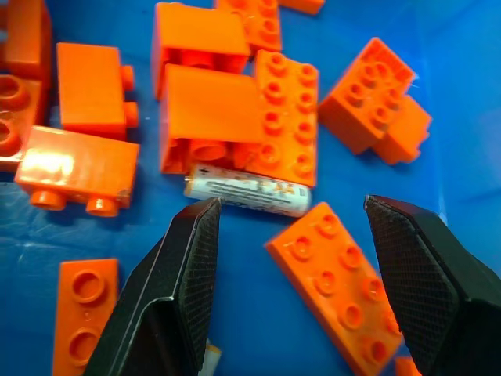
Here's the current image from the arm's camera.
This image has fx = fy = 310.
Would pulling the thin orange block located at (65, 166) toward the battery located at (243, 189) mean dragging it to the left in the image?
No
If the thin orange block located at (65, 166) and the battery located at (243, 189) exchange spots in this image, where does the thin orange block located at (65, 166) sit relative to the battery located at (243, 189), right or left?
Right
